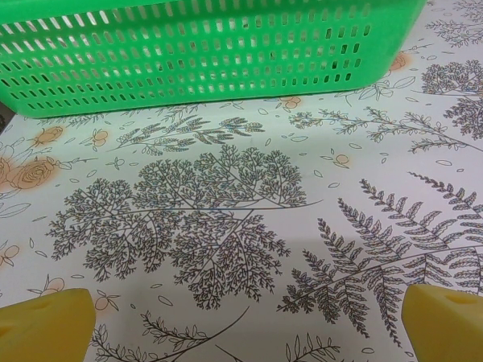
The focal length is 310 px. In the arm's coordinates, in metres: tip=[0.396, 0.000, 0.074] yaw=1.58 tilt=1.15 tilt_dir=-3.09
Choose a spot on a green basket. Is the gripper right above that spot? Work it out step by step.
Green basket: pixel (65, 53)
Where the gripper would land: (261, 346)
Offset right in the image ~ -0.110 m
Offset up in the image ~ 0.150 m
Image right, in the arm's axes = (cos(yaw), sin(yaw)) = (cos(1.58), sin(1.58)) = (-0.009, 1.000)
Image up, in the arm's axes = (-sin(yaw), cos(yaw)) = (-1.000, -0.009)
Move = offset right * image right + offset up * image up = -0.110 * (-0.009, 1.000) + 0.150 * (-1.000, -0.009) = (-0.149, -0.111) m
Goal = tip + move = (0.396, 0.000) + (-0.149, -0.111) = (0.247, -0.111) m
Length of the move = sqrt((-0.149)**2 + (-0.111)**2) = 0.186 m
Lined up (within 0.02 m)? 0.186 >= 0.02, so no
